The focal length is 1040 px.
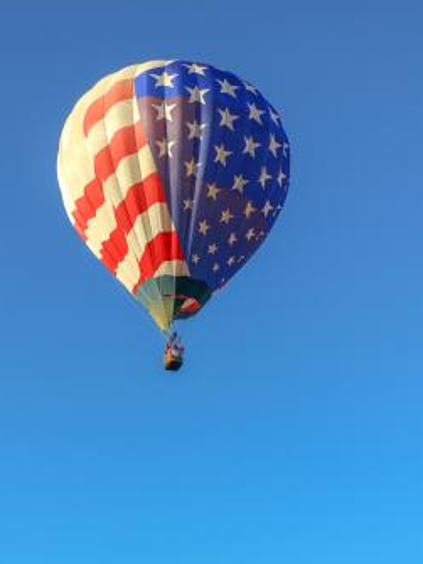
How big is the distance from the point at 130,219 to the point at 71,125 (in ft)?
14.5

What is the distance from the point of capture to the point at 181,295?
3182 cm

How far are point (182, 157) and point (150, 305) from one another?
15.3ft

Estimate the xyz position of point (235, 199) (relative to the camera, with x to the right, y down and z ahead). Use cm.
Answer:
(73, -259, 3252)

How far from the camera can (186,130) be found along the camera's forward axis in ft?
104

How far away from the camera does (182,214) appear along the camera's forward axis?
31362mm

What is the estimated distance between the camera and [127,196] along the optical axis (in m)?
31.9

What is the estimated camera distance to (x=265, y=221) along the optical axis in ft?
112

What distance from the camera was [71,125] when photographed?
112ft

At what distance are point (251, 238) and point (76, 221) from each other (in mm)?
5940

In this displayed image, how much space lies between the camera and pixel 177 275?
31.5 m

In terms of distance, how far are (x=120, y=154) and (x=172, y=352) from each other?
630 cm

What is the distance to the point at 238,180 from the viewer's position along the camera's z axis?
3250 cm

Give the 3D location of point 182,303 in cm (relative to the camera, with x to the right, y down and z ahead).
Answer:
(-89, 66, 3198)

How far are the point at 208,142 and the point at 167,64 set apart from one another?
10.6 feet

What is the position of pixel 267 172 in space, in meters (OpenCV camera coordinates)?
(1.78, -3.54, 33.62)

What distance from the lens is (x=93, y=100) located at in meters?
33.3

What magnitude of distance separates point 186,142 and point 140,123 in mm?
1526
